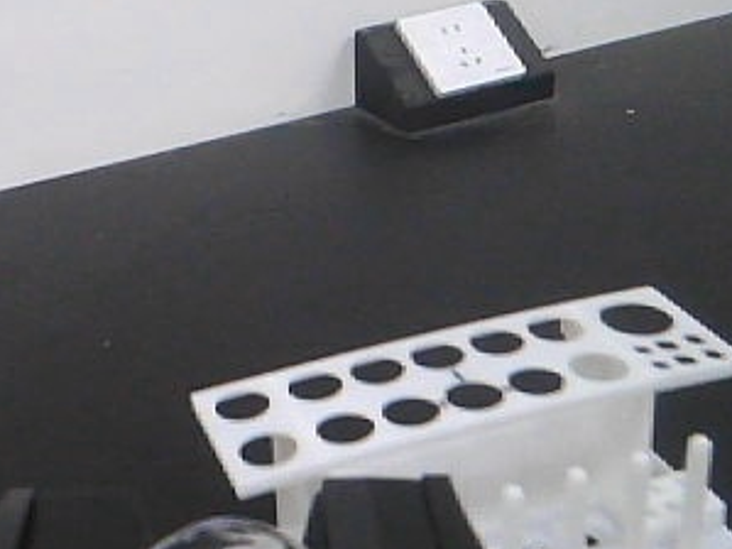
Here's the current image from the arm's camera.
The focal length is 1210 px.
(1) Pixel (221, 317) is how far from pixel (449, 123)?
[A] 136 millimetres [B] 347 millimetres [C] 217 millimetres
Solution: B
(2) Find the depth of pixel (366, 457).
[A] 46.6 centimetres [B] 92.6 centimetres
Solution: A
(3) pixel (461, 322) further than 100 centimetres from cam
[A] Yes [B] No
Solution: B
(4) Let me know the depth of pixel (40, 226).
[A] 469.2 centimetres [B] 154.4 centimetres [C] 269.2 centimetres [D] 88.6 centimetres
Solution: D
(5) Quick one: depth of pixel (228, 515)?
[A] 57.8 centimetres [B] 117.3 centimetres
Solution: A
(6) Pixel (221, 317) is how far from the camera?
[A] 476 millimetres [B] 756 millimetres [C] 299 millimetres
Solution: B
